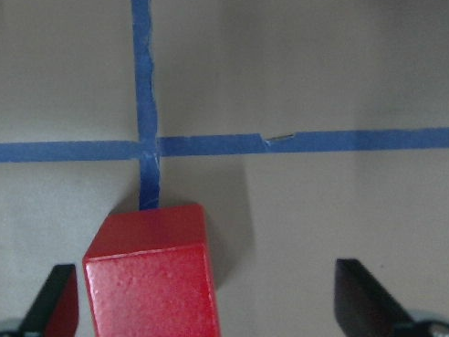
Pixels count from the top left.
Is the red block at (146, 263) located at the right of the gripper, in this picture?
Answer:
No.
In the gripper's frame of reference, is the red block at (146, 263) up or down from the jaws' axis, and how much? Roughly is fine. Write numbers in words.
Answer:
Up two millimetres.
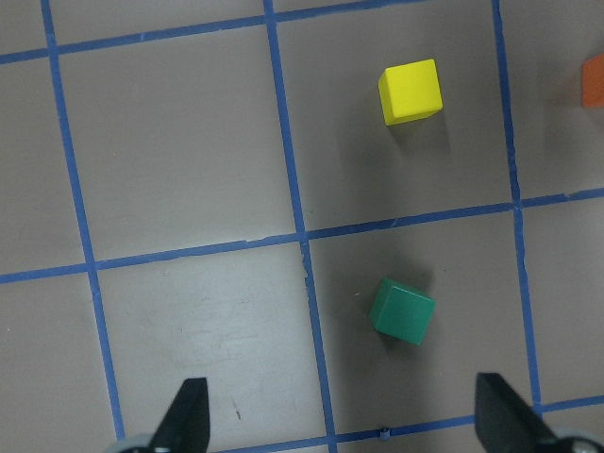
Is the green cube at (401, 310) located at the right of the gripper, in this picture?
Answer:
Yes.
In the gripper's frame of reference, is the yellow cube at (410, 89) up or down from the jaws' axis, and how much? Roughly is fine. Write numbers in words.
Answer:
Up one hundred sixty-five millimetres.
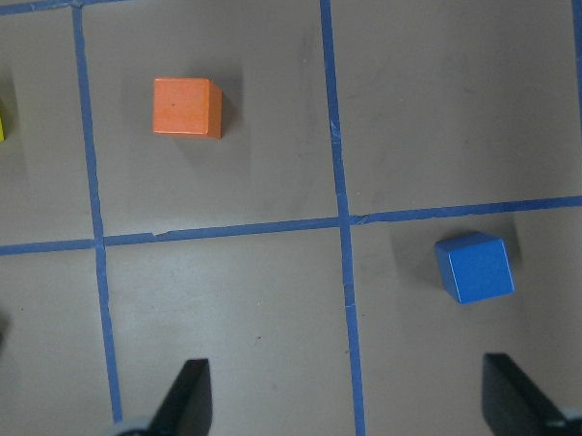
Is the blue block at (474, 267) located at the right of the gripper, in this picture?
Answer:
Yes.
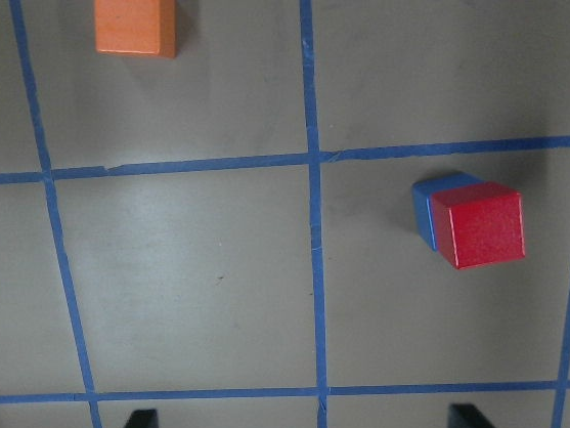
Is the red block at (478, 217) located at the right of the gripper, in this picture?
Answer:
Yes.
